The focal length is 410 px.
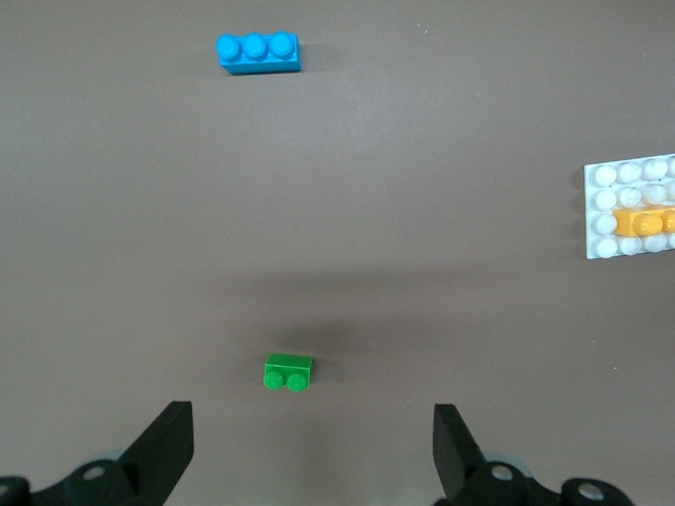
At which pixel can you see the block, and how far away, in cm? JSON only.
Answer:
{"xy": [644, 222], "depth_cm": 51.4}

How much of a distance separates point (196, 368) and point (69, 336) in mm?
195

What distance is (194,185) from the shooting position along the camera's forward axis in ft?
1.814

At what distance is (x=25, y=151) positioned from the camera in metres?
0.549

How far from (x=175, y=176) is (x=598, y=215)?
571mm

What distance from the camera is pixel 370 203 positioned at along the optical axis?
1.812 feet

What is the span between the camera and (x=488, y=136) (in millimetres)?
531

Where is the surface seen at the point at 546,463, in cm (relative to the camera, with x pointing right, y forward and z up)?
(31.7, 62.4, -31.7)

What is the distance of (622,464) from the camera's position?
62.1 centimetres

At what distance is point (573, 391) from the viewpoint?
1.967 feet

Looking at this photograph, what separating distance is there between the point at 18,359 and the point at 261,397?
371 millimetres

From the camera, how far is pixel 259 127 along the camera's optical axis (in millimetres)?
536

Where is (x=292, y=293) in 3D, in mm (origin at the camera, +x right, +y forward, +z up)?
(-68, 580, -51)

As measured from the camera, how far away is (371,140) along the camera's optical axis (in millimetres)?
536

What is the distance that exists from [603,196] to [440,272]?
9.04 inches

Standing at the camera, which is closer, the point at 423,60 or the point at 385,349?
the point at 423,60

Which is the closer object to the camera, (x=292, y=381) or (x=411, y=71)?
(x=411, y=71)
